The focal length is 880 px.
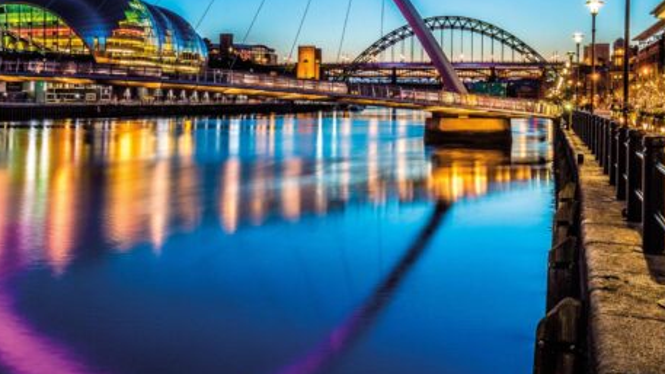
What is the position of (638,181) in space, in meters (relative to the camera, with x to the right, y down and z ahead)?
(3.35, -0.08, 10.18)

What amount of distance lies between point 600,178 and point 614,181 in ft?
4.86

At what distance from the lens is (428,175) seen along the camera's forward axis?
36.4 m

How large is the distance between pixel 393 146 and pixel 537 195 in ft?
94.0

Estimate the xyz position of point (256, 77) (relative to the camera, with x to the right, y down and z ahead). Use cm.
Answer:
(-413, -596, 4788)

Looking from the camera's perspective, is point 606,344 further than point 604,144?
No

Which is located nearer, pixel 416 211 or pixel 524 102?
pixel 416 211

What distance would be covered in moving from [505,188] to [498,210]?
6288mm

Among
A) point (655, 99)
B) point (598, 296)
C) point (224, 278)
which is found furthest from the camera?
point (655, 99)

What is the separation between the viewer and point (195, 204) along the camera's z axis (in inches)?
1005

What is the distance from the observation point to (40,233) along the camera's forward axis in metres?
19.0

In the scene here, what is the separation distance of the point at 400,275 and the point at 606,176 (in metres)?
4.22

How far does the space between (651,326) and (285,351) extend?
5707mm

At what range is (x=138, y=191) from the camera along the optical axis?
28.3 meters

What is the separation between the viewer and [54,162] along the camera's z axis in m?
38.4

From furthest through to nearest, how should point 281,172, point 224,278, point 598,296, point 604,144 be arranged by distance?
point 281,172
point 604,144
point 224,278
point 598,296

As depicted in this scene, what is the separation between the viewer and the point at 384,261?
1720 cm

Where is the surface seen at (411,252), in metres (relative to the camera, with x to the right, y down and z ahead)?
(1.56, 1.31, 18.25)

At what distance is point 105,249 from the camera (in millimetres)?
17269

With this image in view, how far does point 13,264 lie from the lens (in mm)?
15287

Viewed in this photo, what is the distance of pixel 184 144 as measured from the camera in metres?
54.3

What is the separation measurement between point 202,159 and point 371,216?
2042cm

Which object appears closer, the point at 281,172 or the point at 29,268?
the point at 29,268
